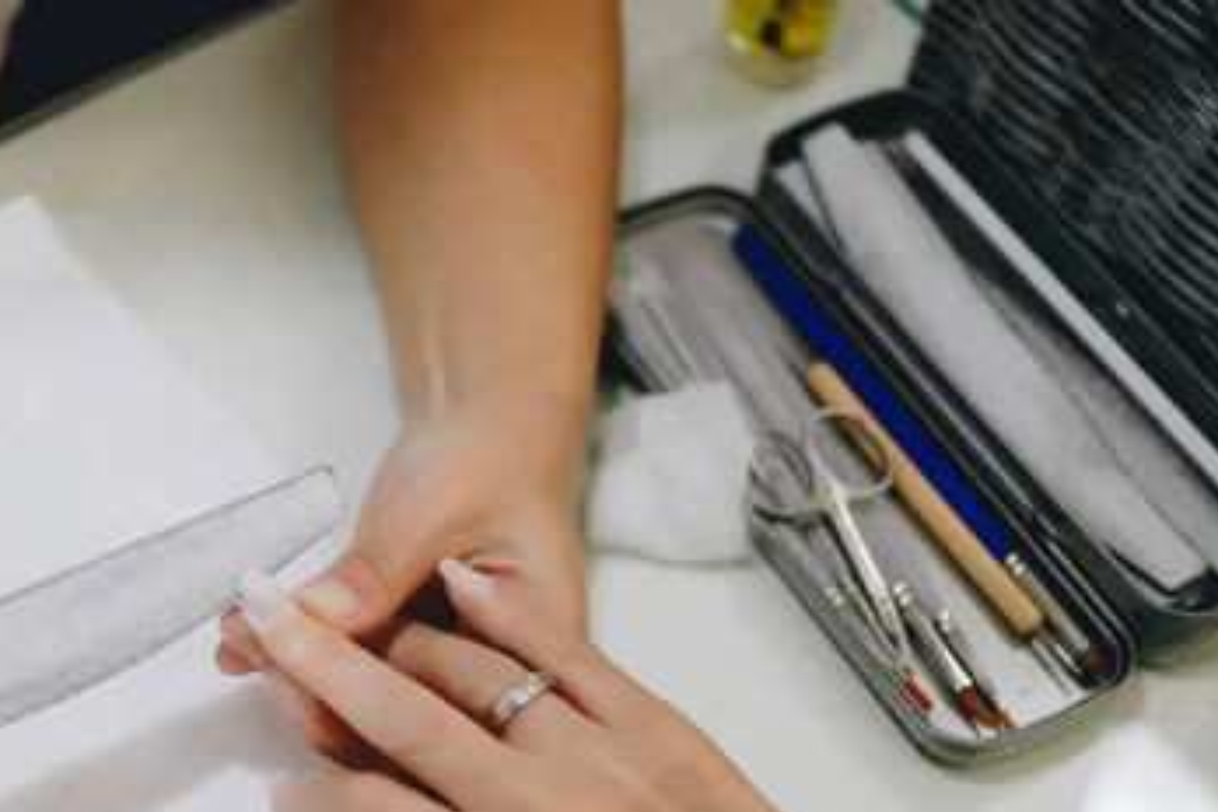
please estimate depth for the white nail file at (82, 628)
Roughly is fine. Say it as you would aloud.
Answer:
sixty-two centimetres
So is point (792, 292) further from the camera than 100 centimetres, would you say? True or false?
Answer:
false
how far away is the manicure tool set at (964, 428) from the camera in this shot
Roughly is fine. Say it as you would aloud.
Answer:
sixty-eight centimetres
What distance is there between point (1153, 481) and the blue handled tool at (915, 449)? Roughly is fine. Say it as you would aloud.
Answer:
six centimetres
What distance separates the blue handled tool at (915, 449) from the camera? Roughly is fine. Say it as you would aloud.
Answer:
sixty-eight centimetres
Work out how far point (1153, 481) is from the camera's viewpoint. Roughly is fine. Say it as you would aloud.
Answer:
sixty-seven centimetres
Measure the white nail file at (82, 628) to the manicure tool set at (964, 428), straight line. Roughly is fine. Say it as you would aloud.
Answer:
twenty-five centimetres
